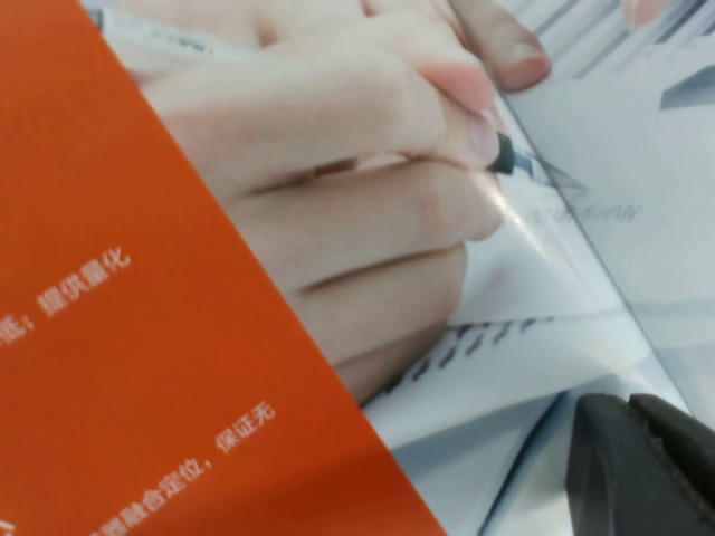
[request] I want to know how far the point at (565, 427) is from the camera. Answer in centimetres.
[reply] 11.5 cm
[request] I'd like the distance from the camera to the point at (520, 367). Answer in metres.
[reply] 0.113 m
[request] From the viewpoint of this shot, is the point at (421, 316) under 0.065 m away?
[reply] no
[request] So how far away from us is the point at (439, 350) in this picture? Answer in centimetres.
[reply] 11.0 cm
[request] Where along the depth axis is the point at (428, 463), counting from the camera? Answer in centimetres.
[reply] 10.9 cm
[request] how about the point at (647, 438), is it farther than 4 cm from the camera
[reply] yes
